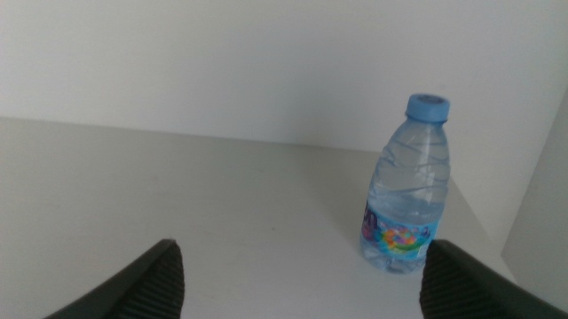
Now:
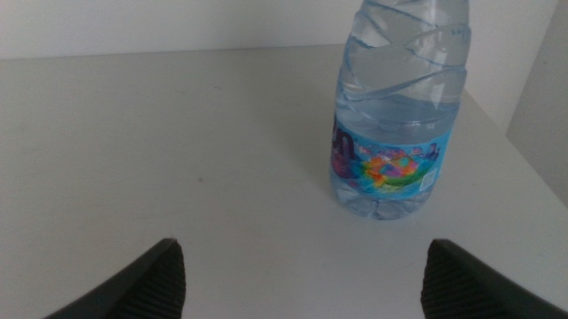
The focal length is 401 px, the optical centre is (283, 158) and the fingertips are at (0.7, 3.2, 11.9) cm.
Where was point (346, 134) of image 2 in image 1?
[373, 213]
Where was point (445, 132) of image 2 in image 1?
[434, 221]
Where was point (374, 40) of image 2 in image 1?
[394, 161]
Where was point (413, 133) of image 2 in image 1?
[413, 218]
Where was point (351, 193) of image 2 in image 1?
[374, 253]
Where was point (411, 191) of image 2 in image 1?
[411, 255]
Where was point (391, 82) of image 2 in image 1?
[403, 186]
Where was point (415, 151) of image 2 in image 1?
[414, 229]
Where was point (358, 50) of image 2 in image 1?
[384, 166]
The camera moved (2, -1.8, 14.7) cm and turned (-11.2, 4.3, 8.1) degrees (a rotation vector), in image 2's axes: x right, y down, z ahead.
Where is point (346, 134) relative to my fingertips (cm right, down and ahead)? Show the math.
In image 1: (373, 213)
Lens distortion: small, but the point shifts too little to triangulate reliably
Depth by eye: about 22.1 cm
Right of the camera = (x - centre x) * depth / focal length = (346 - 283) * 22.1 / 401 = 3.5 cm
Down from the camera = (y - centre y) * depth / focal length = (134 - 158) * 22.1 / 401 = -1.3 cm
Offset = (right, down, depth) - fingertips = (3.5, -1.3, 22.1) - (0.7, 3.2, 11.9) = (2.8, -4.5, 10.2) cm
Between the fingers? no
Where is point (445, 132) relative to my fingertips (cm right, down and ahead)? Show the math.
In image 1: (434, 221)
Lens distortion: small
Corrected for the turn = (434, 221) rotated by (11.2, -4.3, -8.1) degrees = (401, 123)
Parallax in x = 401 - 445 = -44 px
Pixels from centre = 401 - 283 = 118 px
Depth = (focal length * move right - pixels from centre * move ahead) / parallax = (401 * 2 - 118 * 14.7) / (-44) = (802 - 1734.6) / (-44) = -932.6 / (-44) = 21.2 cm
Right of the camera = (x - centre x) * depth / focal length = (445 - 283) * 21.2 / 401 = 8.6 cm
Down from the camera = (y - centre y) * depth / focal length = (132 - 158) * 21.2 / 401 = -1.4 cm
Offset = (right, down, depth) - fingertips = (8.6, -1.4, 21.2) - (0.7, 3.2, 11.9) = (7.9, -4.6, 9.3) cm
Between the fingers? no
